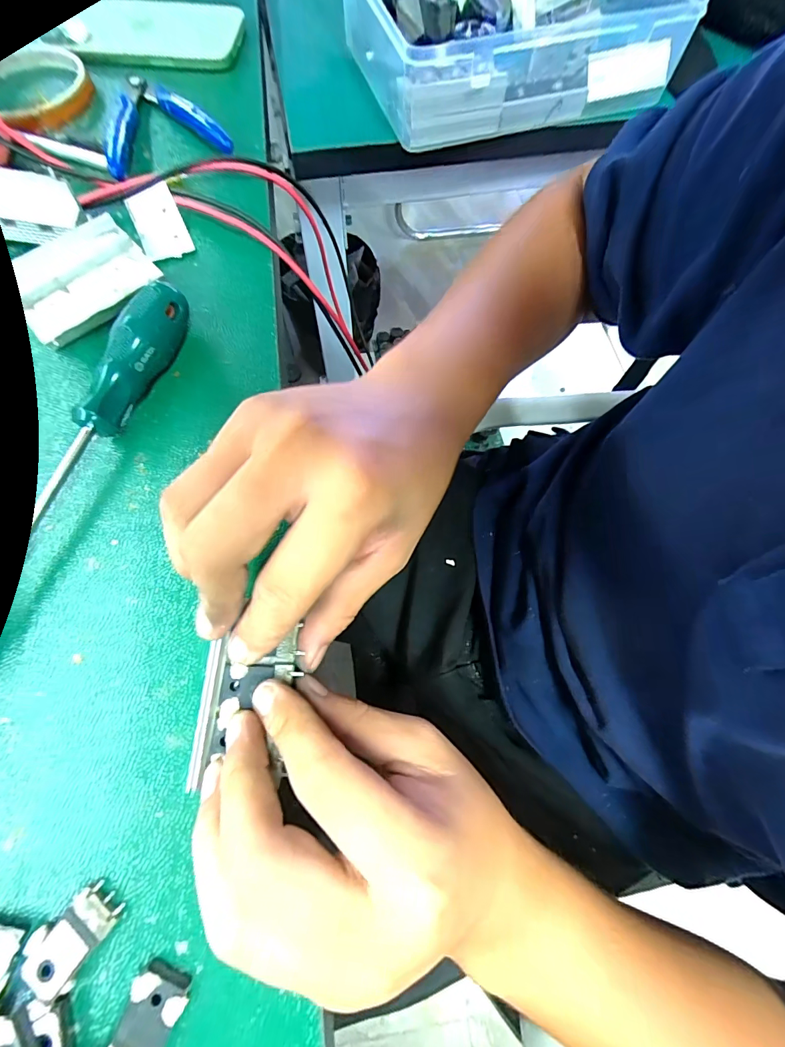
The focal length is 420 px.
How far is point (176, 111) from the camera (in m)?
0.277
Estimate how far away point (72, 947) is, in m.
0.140
